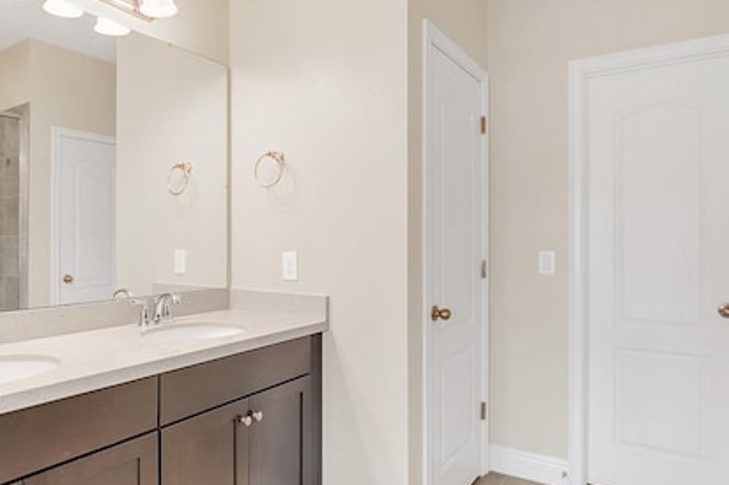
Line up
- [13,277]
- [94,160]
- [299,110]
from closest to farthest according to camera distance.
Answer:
[13,277], [94,160], [299,110]

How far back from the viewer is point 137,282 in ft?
6.67

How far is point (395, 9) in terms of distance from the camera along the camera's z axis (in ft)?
6.73

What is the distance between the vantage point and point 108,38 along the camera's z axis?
1.93m

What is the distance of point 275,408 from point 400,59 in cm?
142

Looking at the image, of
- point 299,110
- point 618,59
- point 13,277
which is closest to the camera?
point 13,277

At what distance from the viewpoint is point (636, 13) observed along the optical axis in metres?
2.68

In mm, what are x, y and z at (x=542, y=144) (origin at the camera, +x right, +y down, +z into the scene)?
(892, -505, 2842)

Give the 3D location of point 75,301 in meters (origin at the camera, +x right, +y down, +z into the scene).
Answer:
(-1.06, 0.22, 1.77)

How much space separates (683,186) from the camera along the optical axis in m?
2.61

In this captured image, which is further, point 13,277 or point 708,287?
point 708,287

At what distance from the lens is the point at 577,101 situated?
2776mm

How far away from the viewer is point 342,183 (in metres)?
2.15

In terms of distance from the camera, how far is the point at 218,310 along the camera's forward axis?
2.36 metres

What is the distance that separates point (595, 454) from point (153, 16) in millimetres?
2935

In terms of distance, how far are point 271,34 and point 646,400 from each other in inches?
97.2

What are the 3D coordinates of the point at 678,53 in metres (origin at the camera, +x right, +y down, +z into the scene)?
(1.40, -0.85, 2.59)

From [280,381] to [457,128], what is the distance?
143 cm

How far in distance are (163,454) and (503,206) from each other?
7.02ft

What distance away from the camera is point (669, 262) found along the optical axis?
264 centimetres

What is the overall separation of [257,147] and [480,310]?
4.71 ft

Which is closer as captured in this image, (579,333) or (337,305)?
(337,305)

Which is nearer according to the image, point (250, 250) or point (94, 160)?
point (94, 160)
